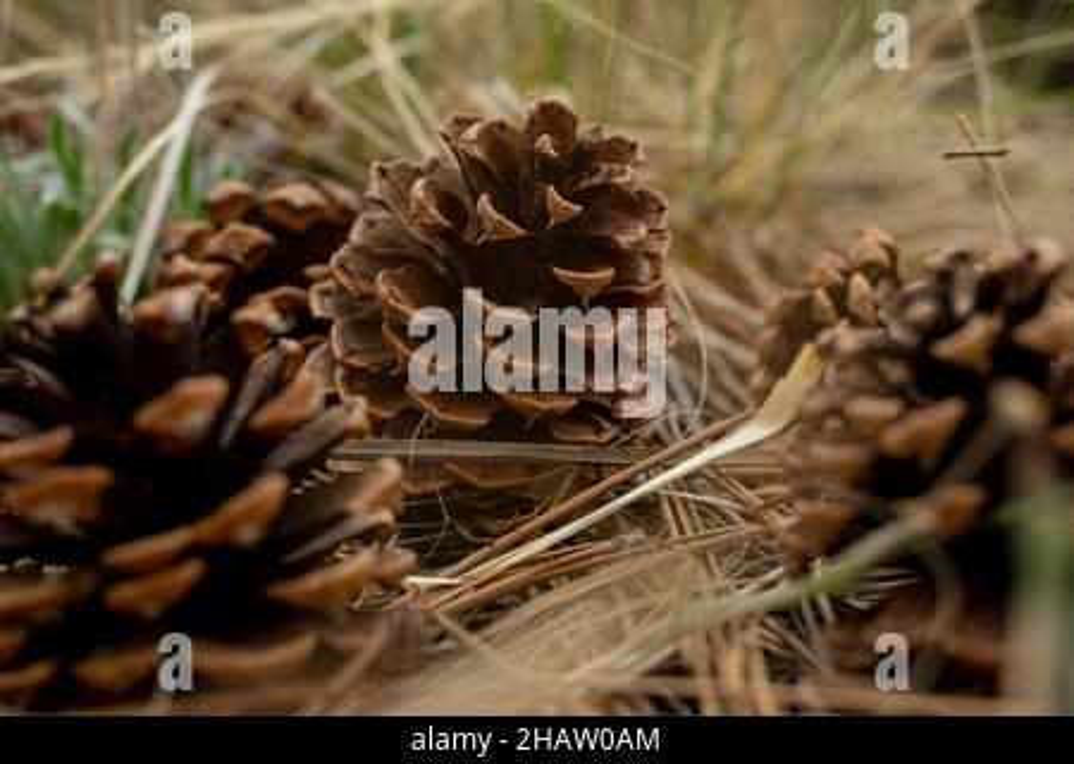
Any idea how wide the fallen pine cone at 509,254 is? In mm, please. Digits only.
67
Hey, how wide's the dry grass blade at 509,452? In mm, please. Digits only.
4
